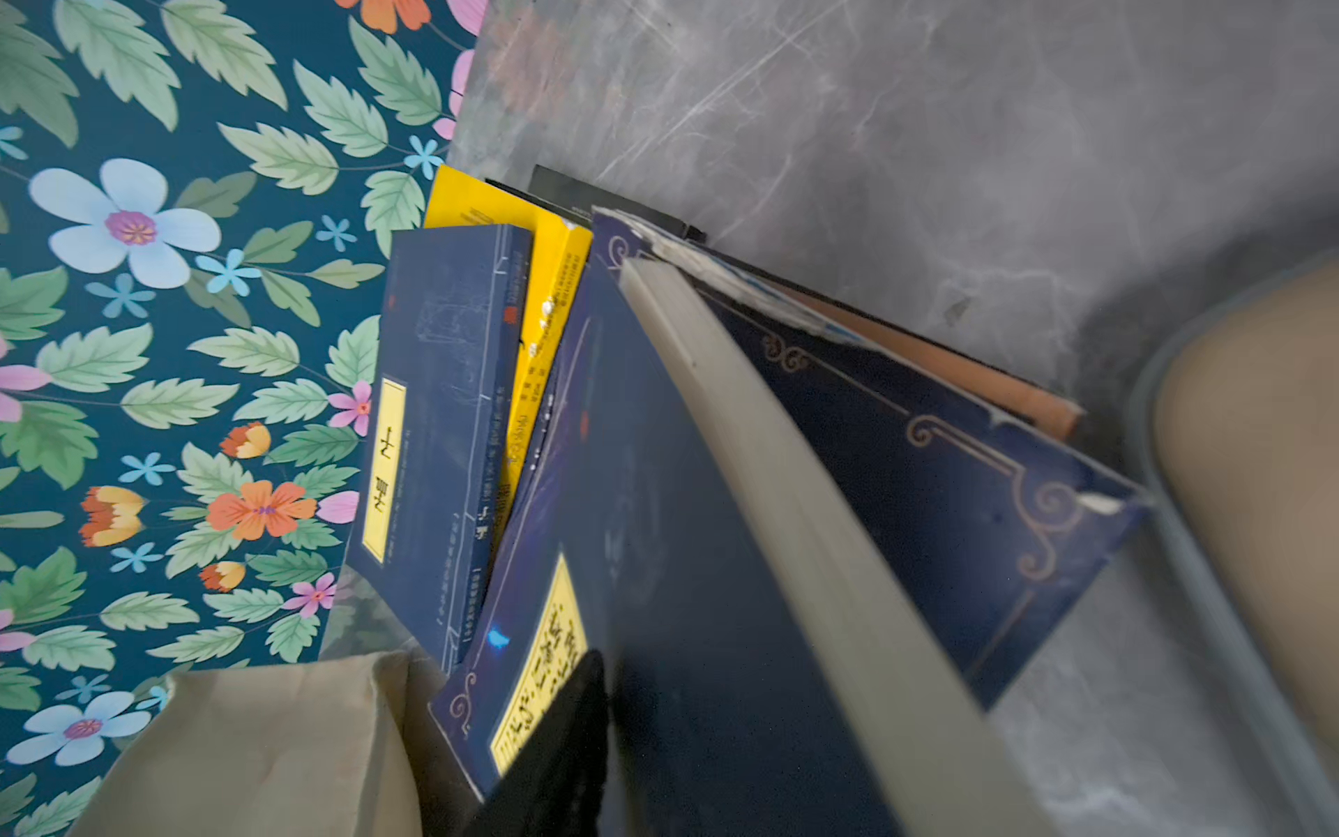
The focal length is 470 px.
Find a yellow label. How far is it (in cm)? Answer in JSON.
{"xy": [392, 390], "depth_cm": 25.1}
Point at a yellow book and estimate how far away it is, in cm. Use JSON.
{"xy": [467, 201], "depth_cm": 23.2}
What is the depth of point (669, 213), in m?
0.23
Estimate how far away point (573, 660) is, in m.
0.12
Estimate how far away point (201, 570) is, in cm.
47.1
